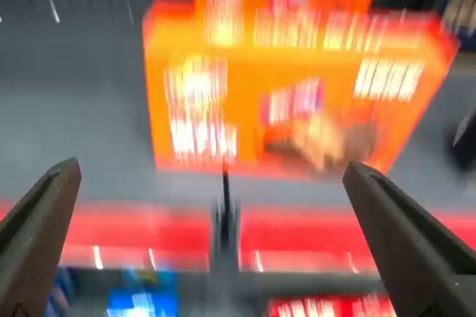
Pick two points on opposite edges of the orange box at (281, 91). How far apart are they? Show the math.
Real span ≈ 17.4 cm
Opposite edges: (147, 84), (430, 99)
Span in pixels = √((430 − 147)² + (99 − 84)²) = 283 px
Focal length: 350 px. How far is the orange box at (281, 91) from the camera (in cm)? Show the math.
Depth = focal length × real span ÷ span in pixels = 350 × 17.4 ÷ 283 = 21.5 cm
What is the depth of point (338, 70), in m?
0.20
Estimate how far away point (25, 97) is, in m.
0.34
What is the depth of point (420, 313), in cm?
8.3
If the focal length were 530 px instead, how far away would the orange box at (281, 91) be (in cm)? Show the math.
Depth = focal length × real span ÷ span in pixels = 530 × 17.4 ÷ 283 = 32.6 cm
